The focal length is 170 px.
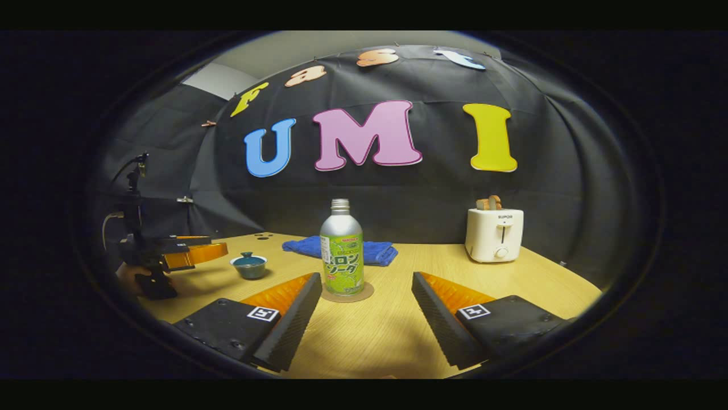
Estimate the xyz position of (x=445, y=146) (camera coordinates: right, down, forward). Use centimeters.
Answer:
(24.0, -24.3, 42.0)

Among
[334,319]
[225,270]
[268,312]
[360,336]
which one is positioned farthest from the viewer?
[225,270]

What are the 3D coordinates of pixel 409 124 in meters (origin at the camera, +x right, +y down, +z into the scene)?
(0.137, -0.322, 0.428)

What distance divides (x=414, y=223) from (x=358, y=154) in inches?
11.85

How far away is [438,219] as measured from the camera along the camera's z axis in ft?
1.623

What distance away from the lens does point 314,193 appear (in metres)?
0.586

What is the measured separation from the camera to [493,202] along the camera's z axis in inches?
14.70

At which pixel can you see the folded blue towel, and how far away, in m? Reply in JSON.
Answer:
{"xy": [372, 251], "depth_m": 0.408}

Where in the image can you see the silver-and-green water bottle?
(342, 253)

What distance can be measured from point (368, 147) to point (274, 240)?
20.34 inches

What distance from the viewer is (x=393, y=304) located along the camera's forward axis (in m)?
0.217

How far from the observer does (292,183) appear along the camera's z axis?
1.958ft

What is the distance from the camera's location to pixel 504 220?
285mm

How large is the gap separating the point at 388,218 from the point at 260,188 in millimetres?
575

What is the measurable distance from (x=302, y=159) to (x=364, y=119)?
0.267 m

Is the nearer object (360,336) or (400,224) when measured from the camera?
(360,336)

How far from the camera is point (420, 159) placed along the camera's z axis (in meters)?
0.453

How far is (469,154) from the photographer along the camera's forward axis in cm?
40.4

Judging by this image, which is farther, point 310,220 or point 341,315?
point 310,220
